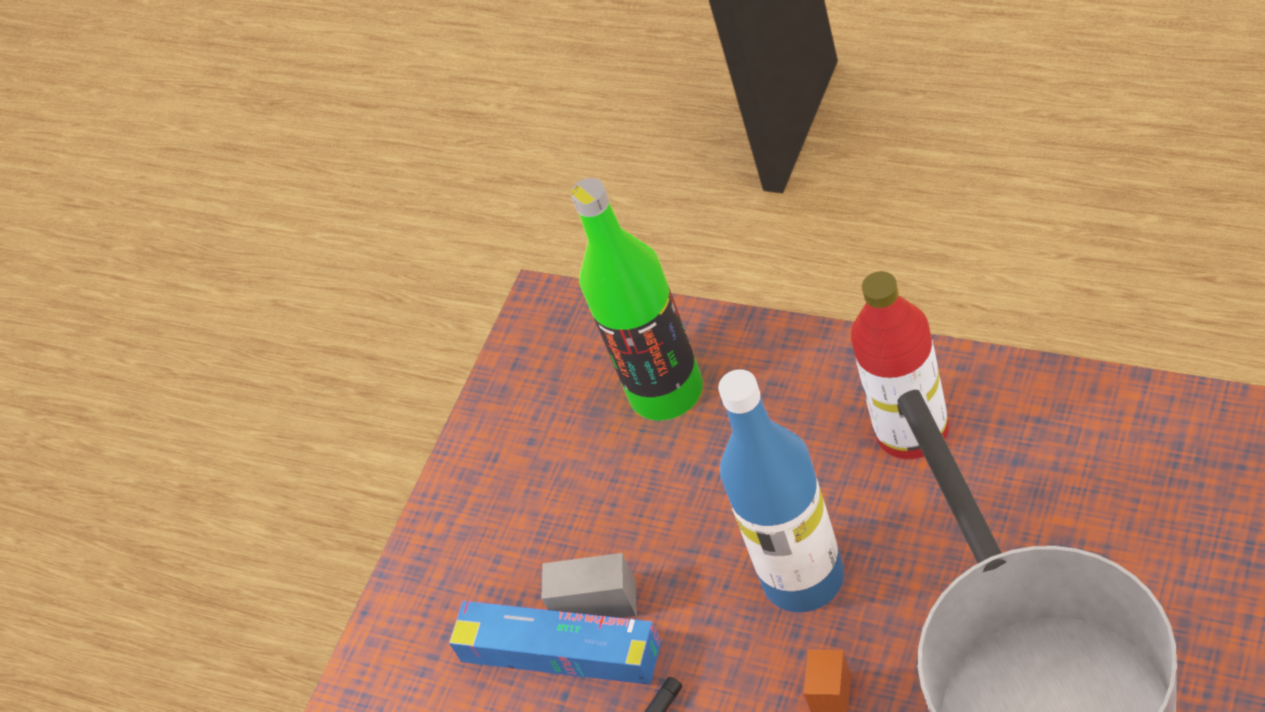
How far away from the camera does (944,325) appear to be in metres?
2.989

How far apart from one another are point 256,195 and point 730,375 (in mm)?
2165

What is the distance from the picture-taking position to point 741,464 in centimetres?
157.5

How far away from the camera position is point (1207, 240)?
2.964 m

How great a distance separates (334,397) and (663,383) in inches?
57.16

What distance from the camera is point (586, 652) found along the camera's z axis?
67.59 inches

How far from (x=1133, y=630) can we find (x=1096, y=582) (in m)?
0.057

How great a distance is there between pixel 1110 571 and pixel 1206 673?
132 mm

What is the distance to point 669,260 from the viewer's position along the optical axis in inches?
126.01

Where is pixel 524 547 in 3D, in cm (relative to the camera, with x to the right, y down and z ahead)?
(-10.3, 18.2, 184.5)

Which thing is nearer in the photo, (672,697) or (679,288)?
(672,697)

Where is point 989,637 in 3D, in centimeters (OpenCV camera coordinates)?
(30.8, 24.2, 166.9)

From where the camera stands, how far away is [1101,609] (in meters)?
1.628

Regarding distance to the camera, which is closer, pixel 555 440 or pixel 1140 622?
pixel 1140 622

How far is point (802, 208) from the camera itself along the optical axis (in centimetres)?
319.8

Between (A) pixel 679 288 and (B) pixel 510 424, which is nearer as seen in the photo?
(B) pixel 510 424

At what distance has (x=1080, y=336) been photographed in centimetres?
291.6

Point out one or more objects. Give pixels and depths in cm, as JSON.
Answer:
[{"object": "bottle", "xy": [895, 363], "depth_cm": 168.0}]
